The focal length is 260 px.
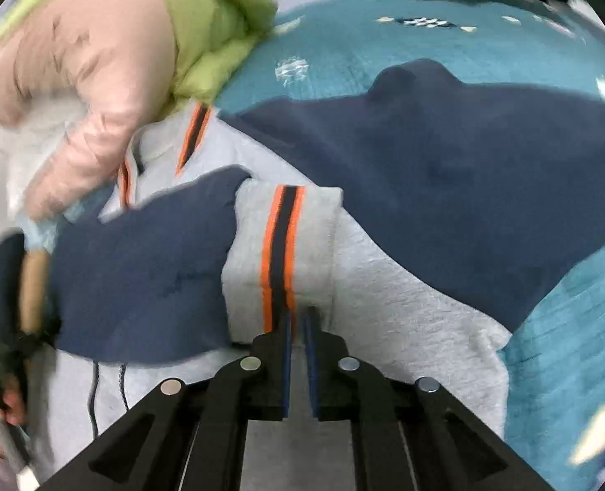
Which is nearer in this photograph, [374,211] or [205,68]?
[374,211]

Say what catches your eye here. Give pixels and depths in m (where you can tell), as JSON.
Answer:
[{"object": "grey jacket", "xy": [398, 313], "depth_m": 0.097}, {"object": "teal bed cover", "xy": [564, 376]}]

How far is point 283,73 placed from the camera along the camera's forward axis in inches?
10.50

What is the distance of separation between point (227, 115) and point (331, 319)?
208 millimetres

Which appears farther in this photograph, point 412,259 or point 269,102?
point 269,102

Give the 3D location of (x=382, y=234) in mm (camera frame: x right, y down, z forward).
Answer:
(38, -5, 117)

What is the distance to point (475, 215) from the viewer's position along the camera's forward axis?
0.099 meters

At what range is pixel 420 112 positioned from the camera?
0.133m

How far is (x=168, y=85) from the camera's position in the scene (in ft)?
0.881

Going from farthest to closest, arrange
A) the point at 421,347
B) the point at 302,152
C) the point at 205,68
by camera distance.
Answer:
the point at 205,68, the point at 302,152, the point at 421,347

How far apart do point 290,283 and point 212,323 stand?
0.048 meters

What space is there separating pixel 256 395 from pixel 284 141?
159mm

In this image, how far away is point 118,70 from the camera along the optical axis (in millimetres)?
193

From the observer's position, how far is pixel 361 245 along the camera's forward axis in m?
0.115

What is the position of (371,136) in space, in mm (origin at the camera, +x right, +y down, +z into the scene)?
(44, -69, 148)

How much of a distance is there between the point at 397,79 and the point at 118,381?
0.297 meters

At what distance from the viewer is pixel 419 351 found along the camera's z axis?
86 mm

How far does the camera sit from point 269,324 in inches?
4.36
